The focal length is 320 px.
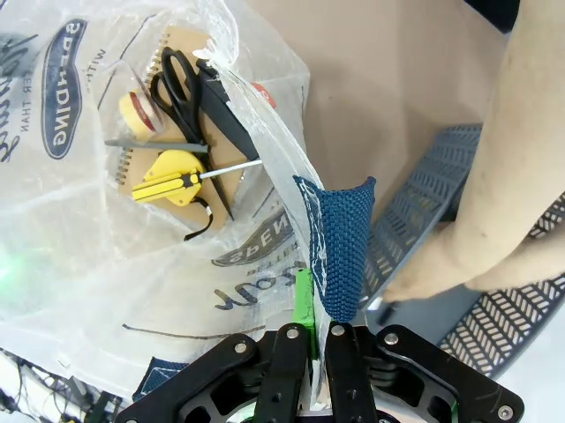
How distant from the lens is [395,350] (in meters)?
0.092

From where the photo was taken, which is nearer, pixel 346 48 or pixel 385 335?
pixel 385 335

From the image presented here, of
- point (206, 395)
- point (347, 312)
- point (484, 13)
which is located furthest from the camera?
point (484, 13)

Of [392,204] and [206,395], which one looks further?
[392,204]

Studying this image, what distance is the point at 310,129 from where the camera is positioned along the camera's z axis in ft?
1.130

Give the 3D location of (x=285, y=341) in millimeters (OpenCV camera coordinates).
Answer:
(0, 42, 103)

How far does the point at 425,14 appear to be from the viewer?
0.992 ft

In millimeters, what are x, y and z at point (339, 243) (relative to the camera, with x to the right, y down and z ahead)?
(18, 9, 109)

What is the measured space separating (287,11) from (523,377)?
0.687 m

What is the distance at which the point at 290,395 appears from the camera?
7.7 cm

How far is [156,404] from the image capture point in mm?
74

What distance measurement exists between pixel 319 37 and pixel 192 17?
0.148 metres

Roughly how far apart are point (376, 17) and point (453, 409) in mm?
374

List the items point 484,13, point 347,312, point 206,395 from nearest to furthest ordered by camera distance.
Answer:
point 206,395
point 347,312
point 484,13

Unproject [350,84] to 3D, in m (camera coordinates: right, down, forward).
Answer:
(0.070, -0.148, 0.330)

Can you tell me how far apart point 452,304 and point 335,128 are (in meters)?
0.278

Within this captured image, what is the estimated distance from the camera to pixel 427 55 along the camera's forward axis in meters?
0.316

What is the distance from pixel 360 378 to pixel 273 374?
1.00 inches

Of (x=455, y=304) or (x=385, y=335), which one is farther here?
(x=455, y=304)

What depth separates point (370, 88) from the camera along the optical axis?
33.1 cm

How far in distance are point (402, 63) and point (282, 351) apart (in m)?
0.340

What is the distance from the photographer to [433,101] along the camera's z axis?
13.04 inches

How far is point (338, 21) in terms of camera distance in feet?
1.020
